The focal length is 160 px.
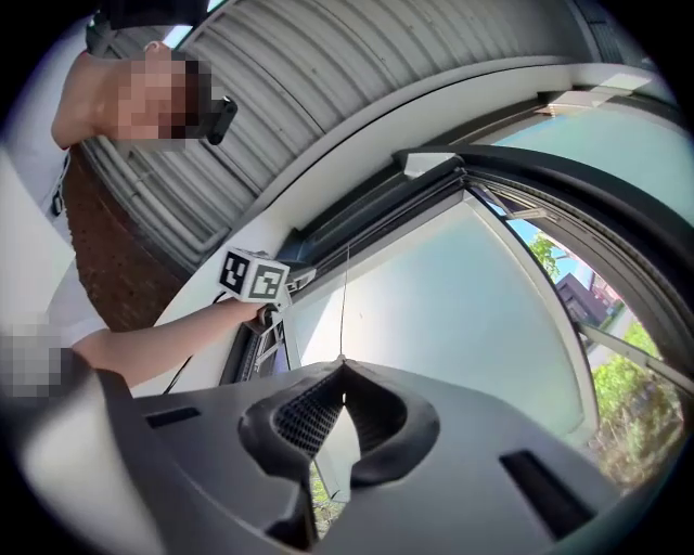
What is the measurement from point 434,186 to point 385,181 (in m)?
0.726

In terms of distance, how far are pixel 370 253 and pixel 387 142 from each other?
89.3 cm

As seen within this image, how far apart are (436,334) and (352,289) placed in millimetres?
290

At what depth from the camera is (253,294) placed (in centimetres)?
22.0

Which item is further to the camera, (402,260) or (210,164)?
(210,164)

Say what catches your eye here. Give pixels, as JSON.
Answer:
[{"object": "thin cord", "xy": [345, 305]}]

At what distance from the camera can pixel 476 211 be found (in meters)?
0.392

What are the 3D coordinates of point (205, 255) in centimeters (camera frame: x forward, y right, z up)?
(123.6, -130.1, 23.1)

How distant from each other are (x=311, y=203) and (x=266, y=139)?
68.3 cm

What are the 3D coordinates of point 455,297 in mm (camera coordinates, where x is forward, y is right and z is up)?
(376, 282, -45)

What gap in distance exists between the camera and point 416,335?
400 millimetres

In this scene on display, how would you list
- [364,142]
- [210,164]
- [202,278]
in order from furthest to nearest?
[210,164] → [364,142] → [202,278]

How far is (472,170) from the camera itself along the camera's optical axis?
324 mm

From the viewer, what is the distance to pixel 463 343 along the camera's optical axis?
33.4 centimetres

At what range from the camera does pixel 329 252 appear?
1.709 feet

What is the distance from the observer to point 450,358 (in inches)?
13.32

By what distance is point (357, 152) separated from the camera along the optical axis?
91.0cm

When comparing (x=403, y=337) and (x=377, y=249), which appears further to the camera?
(x=377, y=249)
